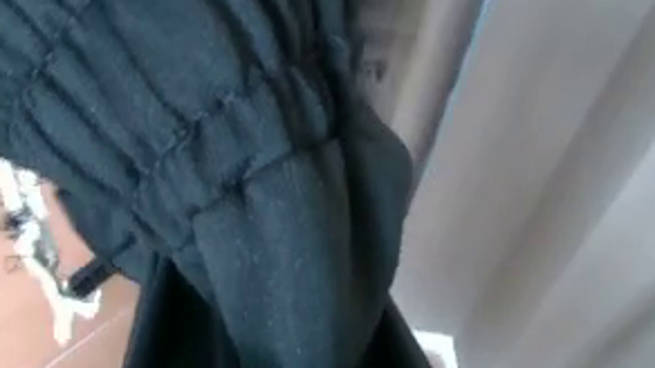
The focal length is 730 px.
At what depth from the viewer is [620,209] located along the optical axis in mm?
785

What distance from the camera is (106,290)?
4.222 ft

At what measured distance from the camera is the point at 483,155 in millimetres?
910

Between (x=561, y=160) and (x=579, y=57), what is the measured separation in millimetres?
160

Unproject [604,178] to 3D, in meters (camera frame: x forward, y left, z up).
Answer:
(0.799, -0.278, 0.004)

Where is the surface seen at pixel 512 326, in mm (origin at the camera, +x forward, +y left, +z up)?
(1058, -252, -202)

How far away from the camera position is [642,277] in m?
0.88

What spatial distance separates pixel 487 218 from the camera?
1010mm

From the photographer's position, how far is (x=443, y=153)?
3.023 ft

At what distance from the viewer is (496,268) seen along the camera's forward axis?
1097mm

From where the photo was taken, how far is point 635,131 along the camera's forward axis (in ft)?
2.40

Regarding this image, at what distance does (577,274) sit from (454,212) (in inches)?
7.08

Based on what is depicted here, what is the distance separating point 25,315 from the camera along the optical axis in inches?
48.59

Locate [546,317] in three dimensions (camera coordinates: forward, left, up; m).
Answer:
(0.988, -0.277, -0.175)

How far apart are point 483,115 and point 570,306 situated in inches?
11.14

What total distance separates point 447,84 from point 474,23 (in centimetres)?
10.0
